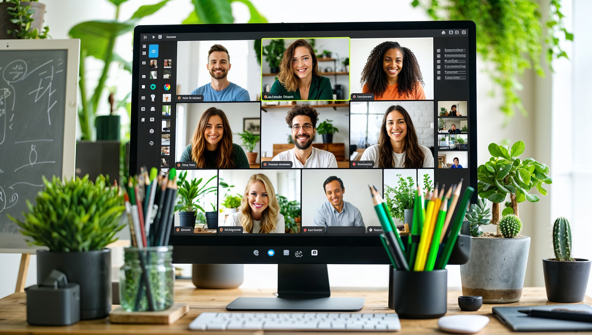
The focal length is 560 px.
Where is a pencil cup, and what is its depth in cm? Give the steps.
Location: (147, 279)
Endpoints: (141, 311), (154, 247)
Apparent span = √((154 − 141)² + (311 − 247)²) = 65 px
True span ≈ 8.8 cm
Depth = focal length × true span ÷ apparent span = 560 × 8.8 ÷ 65 = 75.8 cm
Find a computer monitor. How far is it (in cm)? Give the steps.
Location: (302, 137)
Endpoints: (132, 163), (475, 110)
Apparent span = √((475 − 132)² + (163 − 110)²) = 347 px
True span ≈ 56.1 cm
Depth = focal length × true span ÷ apparent span = 560 × 56.1 ÷ 347 = 90.5 cm
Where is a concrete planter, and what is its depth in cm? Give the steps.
Location: (496, 269)
Endpoints: (474, 295), (525, 237)
Apparent span = √((525 − 474)² + (295 − 237)²) = 77 px
True span ≈ 12.4 cm
Depth = focal length × true span ÷ apparent span = 560 × 12.4 ÷ 77 = 90.2 cm
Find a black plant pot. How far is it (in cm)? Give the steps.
Location: (83, 276)
Endpoints: (41, 250), (111, 301)
Apparent span = √((111 − 41)² + (301 − 250)²) = 87 px
True span ≈ 11.8 cm
Depth = focal length × true span ÷ apparent span = 560 × 11.8 ÷ 87 = 76.0 cm
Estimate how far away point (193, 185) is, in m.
0.908
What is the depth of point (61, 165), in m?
1.035
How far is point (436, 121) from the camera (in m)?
0.902
